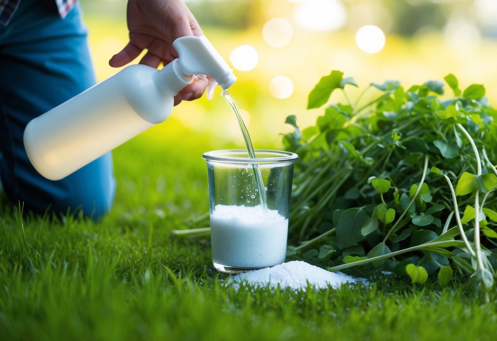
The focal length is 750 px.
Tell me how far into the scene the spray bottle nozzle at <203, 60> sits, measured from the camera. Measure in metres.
Around 0.762 metres.
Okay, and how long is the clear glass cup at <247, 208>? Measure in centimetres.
Around 13.0 centimetres.
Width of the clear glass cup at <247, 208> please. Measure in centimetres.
Around 8.5 centimetres.
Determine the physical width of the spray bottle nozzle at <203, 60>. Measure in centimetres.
Around 3.5 centimetres.
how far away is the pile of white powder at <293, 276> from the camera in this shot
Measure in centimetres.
Around 76.4 centimetres.
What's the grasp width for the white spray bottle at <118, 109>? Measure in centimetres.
Around 6.6 centimetres.
